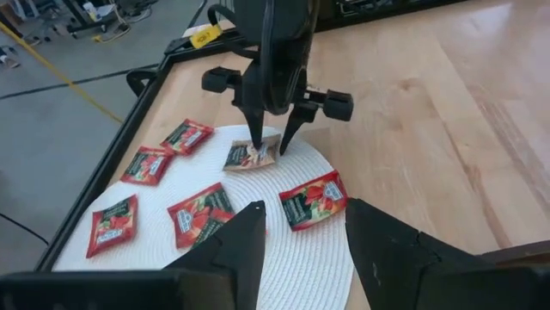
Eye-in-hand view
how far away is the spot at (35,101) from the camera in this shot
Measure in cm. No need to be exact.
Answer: 300
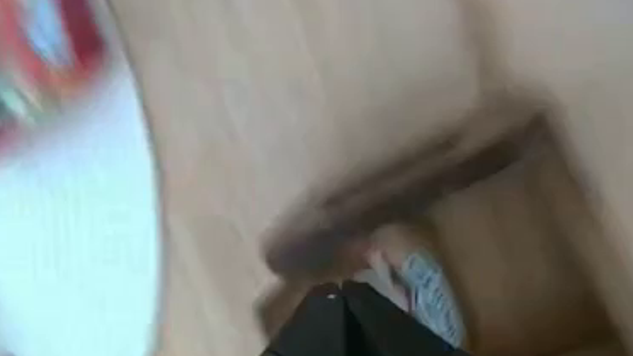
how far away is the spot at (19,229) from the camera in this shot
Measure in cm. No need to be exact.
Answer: 21
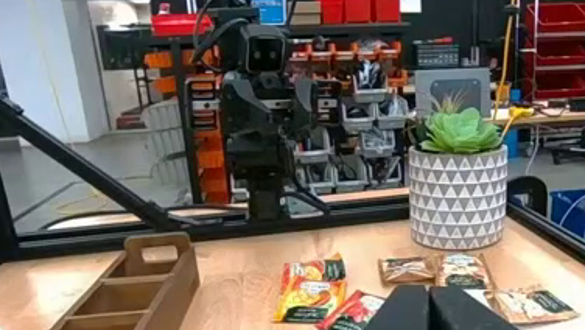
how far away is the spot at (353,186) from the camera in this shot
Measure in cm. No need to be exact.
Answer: 233
